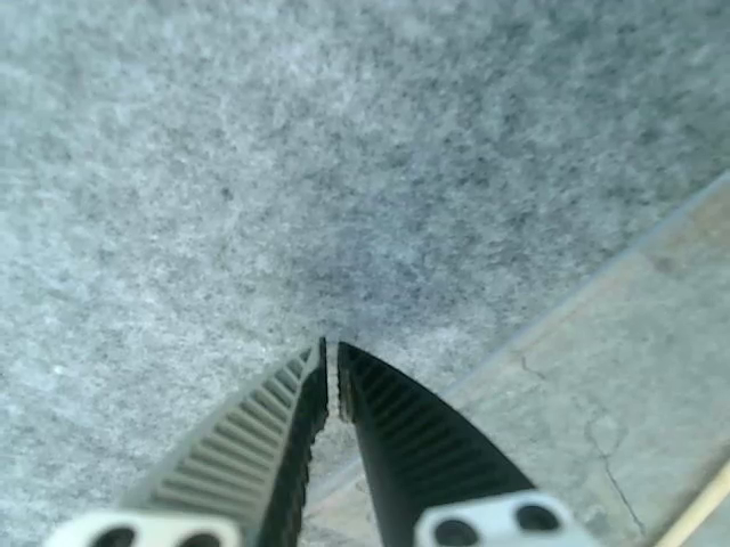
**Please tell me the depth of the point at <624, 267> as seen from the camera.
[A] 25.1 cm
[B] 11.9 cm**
B

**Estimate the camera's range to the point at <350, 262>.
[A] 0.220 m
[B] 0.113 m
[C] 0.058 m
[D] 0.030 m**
B

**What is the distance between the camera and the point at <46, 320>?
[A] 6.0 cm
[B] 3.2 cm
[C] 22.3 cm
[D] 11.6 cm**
D

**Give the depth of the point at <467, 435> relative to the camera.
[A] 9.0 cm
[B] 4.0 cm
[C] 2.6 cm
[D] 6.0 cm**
A

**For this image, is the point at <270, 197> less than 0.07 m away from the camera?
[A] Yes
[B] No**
B

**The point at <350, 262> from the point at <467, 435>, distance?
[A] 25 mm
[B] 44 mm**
B

